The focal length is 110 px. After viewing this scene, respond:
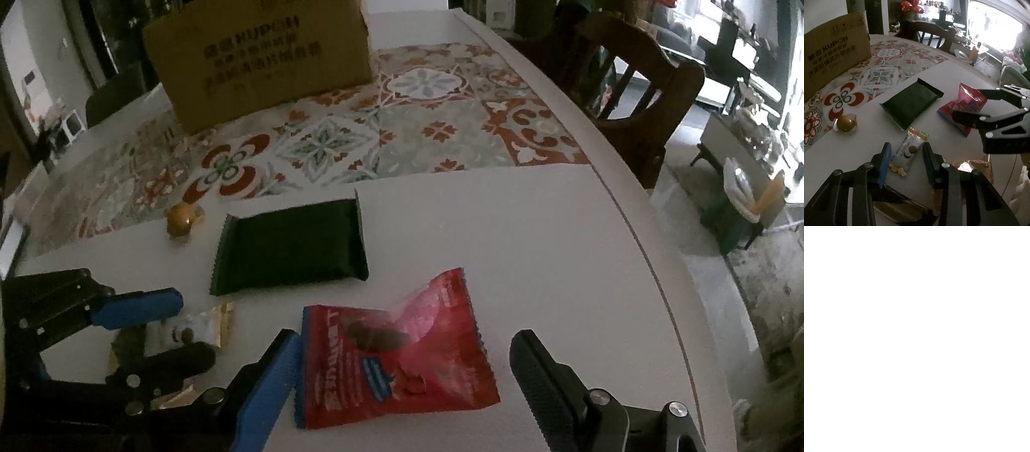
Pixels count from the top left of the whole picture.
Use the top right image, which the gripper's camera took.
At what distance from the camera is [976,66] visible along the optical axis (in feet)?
5.99

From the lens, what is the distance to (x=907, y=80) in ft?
0.65

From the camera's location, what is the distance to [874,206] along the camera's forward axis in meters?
0.07

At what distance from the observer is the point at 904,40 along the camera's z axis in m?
0.36

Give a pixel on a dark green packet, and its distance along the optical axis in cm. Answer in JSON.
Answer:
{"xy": [911, 104], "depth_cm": 14.9}

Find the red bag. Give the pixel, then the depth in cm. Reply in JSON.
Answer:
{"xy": [963, 104], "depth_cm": 14.8}

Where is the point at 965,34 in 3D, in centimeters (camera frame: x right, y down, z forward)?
(108.7, -168.7, 167.8)

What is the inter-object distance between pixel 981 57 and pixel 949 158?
9.451ft

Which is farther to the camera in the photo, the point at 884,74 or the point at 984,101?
the point at 884,74

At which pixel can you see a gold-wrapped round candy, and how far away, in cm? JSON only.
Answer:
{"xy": [846, 123], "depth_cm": 12.0}

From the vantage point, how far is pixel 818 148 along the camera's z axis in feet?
0.34

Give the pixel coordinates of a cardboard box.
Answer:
[824, 52]

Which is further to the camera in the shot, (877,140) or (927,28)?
(927,28)

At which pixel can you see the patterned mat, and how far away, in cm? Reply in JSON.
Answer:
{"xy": [882, 76], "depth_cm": 20.3}

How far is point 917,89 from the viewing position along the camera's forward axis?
166 mm

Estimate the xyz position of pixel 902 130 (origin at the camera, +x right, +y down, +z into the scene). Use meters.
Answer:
(-0.019, 0.022, 0.136)

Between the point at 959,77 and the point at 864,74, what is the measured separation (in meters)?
0.21

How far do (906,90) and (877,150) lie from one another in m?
0.10

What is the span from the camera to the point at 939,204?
0.08 metres

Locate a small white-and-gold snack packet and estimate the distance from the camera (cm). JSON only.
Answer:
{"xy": [909, 151], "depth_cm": 11.5}

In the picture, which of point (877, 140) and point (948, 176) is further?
point (877, 140)

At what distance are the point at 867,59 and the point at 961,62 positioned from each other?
0.27m

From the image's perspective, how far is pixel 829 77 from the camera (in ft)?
0.60
